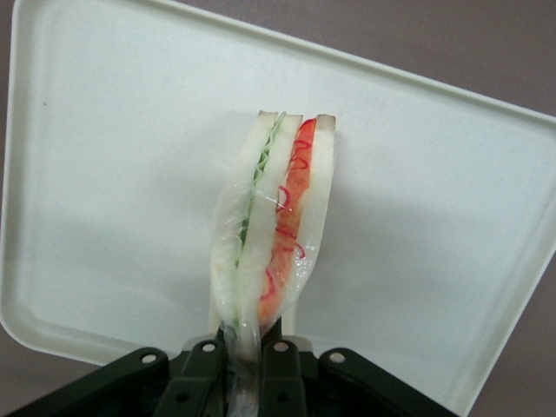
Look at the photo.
Question: If I drew a straight line from the wrapped sandwich at [276, 228] to the tray at [434, 218], how long would it be?
Answer: Approximately 5.9 in.

Question: If I drew a straight line from the spot at [169, 344] to the spot at [27, 338], how long would it be?
Answer: Approximately 4.4 in.

Question: If I drew a straight line from the spot at [17, 36] to the spot at [108, 66], how long would it be?
Answer: Approximately 2.1 in.

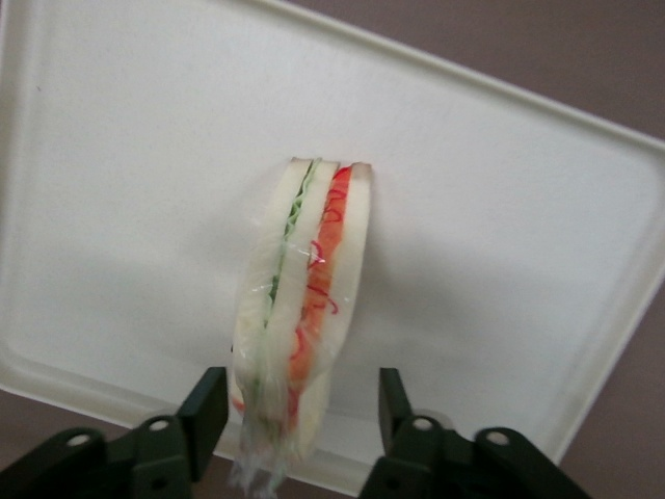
Question: If I drew a straight line from the sandwich at [307, 282] to the tray at [520, 230], how long would it be?
Answer: Approximately 5.3 in.

Question: If I drew a straight line from the spot at [100, 150] to the spot at [316, 306], how long would it be?
Answer: Approximately 6.3 in.

Question: If I drew a straight line from the spot at [242, 468] to the spot at [240, 152], how long would it be?
Answer: Approximately 6.2 in.

